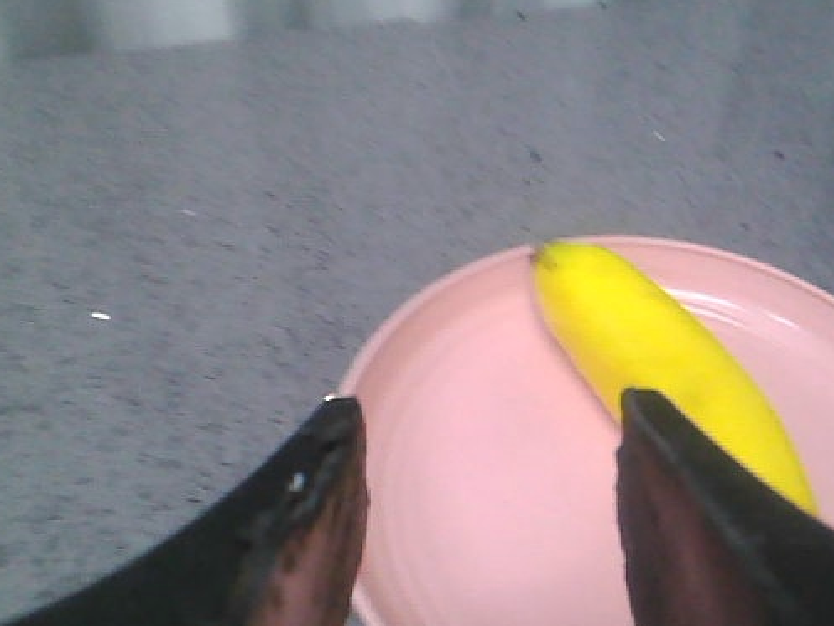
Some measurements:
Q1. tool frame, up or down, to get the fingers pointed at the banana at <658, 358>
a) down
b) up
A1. a

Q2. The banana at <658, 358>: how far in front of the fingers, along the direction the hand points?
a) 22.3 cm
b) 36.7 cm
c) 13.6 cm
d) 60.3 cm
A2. c

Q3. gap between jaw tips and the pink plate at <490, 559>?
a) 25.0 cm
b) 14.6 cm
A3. b

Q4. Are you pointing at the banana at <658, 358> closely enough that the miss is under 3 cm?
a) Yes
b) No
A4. b

